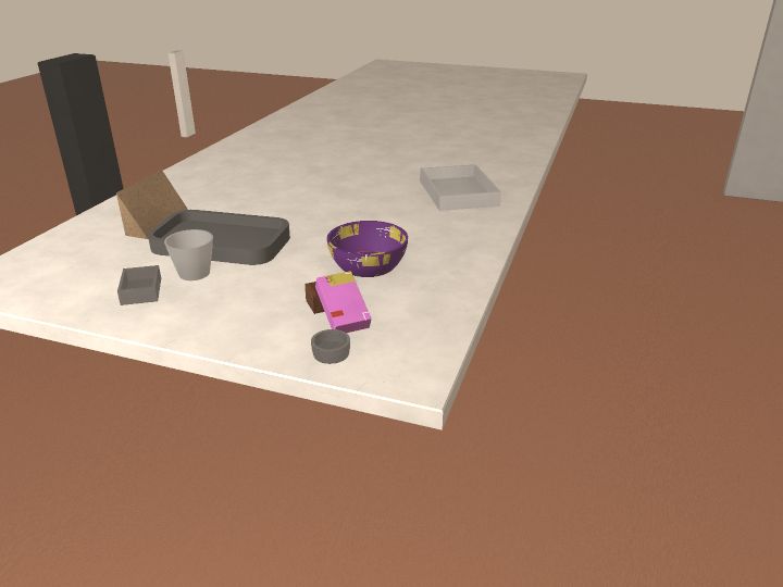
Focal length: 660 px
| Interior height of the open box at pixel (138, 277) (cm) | 2 |
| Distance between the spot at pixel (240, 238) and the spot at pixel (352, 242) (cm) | 20 |
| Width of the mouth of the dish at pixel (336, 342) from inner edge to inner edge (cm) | 4 |
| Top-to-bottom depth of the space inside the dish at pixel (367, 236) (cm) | 5 |
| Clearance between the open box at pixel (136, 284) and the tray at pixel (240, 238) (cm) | 7 |
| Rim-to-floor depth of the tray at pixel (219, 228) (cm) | 2 |
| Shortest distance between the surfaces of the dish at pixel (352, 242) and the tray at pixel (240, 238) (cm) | 9 |
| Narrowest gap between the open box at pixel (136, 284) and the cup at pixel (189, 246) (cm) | 2 |
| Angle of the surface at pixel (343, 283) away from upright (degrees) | 66 |
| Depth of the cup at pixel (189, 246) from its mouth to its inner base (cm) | 6 |
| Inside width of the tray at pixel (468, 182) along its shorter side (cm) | 11 |
